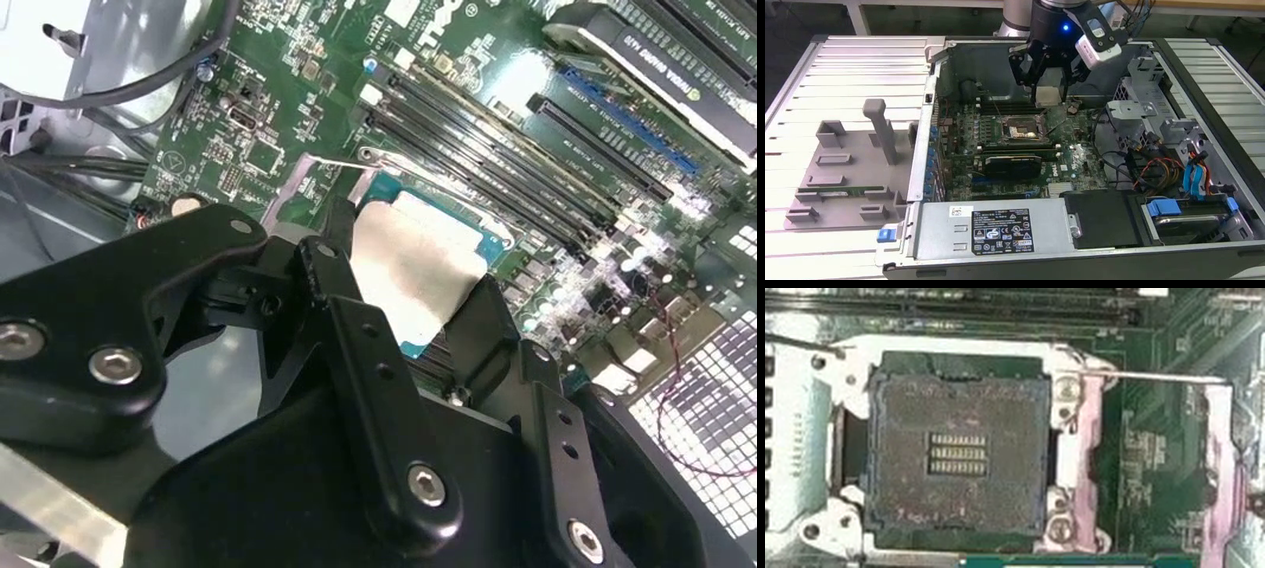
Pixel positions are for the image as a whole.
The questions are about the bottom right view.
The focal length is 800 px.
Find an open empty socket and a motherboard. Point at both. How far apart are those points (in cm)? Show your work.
Open empty socket: at (959, 451), depth ~ 26.3 cm
Motherboard: at (792, 331), depth ~ 26.5 cm
Difference across the image ~ 6.9 cm
Depth difference = 26.5 - 26.3 = 0.2 cm
Straight-line distance = sqrt(difference across the image**2 + depth difference**2) = sqrt(6.9**2 + 0.2**2) = 6.9 cm
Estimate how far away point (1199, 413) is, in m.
0.27
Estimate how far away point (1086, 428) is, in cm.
25.9
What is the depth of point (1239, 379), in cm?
26.9
